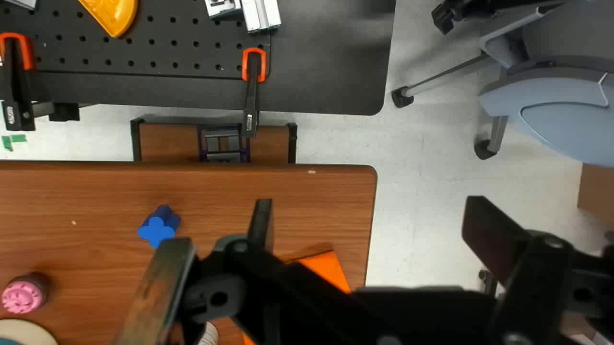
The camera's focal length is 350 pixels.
Can the camera see the bench right now? (yes/no) yes
